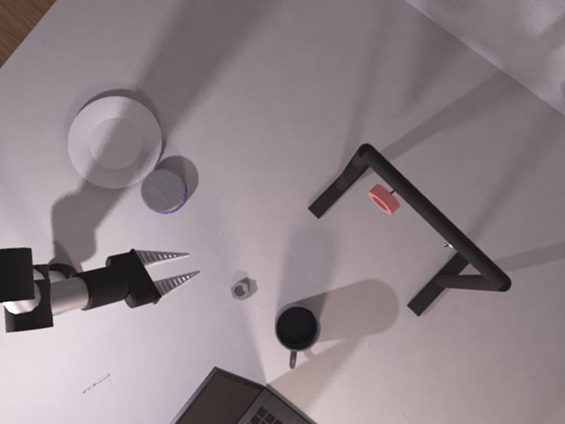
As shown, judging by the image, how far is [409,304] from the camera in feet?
3.927

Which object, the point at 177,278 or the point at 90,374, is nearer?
the point at 177,278

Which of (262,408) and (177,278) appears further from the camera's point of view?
(262,408)

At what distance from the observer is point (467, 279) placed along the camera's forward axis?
3.305 ft

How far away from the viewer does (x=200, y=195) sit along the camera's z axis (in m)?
1.223

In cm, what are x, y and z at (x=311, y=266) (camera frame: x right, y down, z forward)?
(5.6, 10.5, 121.2)

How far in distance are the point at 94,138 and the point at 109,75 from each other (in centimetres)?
13.2

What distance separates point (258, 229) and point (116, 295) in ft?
1.422

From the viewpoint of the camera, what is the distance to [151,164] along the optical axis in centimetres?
121.3

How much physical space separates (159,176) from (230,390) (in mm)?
418

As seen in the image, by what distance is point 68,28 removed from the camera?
1253mm

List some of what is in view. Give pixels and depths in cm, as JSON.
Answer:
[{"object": "can", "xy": [164, 191], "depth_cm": 118.7}, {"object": "nut", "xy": [235, 295], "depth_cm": 118.7}]

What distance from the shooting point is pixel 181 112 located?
4.065 ft

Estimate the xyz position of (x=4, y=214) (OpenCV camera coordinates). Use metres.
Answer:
(-0.540, 0.005, 1.213)

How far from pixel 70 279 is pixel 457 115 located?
815 mm

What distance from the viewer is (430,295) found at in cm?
119.8

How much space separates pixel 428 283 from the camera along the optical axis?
3.958 feet
